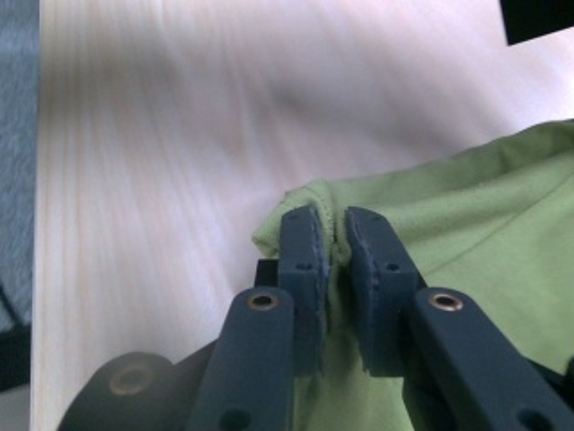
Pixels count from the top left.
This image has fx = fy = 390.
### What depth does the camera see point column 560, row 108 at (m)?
0.188 m

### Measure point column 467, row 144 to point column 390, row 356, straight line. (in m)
0.122 m

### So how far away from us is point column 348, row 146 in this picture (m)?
0.162 m

